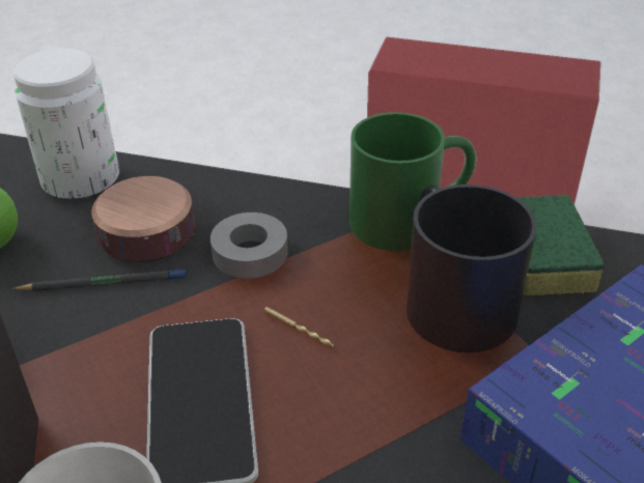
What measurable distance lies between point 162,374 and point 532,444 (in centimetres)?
26.0

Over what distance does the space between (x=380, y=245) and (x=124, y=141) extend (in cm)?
198.1

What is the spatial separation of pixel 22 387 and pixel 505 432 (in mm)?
310

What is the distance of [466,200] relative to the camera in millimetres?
624

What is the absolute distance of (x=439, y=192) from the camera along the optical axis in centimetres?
61.1

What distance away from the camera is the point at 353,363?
60.3 centimetres

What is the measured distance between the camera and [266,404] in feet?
1.883

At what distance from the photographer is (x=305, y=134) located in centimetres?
256.2

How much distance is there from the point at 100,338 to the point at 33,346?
5.0 centimetres

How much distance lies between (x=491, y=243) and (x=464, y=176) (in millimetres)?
97

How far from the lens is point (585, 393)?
513 millimetres

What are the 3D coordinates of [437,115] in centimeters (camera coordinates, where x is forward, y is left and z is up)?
(177.8, -25.0, 27.3)

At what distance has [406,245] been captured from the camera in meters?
0.698

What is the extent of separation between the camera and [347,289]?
66.4 centimetres

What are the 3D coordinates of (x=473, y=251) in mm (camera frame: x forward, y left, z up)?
(654, -121, -8)

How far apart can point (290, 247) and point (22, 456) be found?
285 mm

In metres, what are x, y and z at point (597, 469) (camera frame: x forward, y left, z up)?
(0.470, -0.158, -0.130)

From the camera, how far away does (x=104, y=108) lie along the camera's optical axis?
0.733 metres
